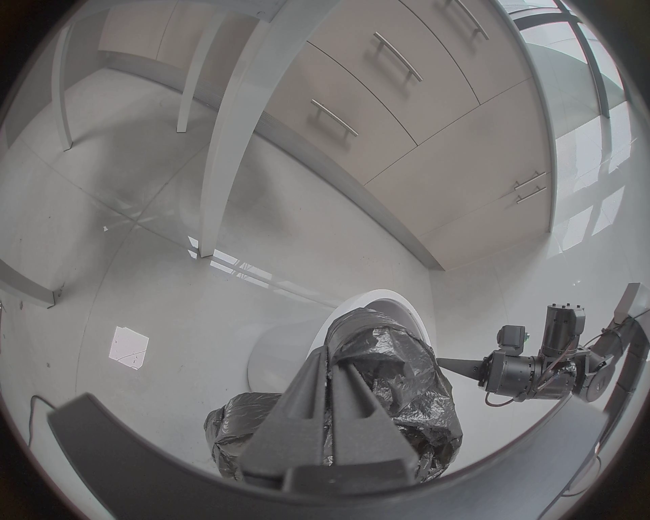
The spot at pixel column 293, row 257 is how far from the spot at pixel column 370, row 274?
[A] 18.3 centimeters
[B] 30.9 centimeters
=> [B]
Which of the spot at pixel column 370, row 274 or the spot at pixel column 192, row 184 is the shorter distance from the camera?
[A] the spot at pixel column 192, row 184
[B] the spot at pixel column 370, row 274
=> [A]
For my depth test, please say which of the spot at pixel column 217, row 225 and the spot at pixel column 339, row 204 is the farther object.
[A] the spot at pixel column 339, row 204
[B] the spot at pixel column 217, row 225
=> [A]
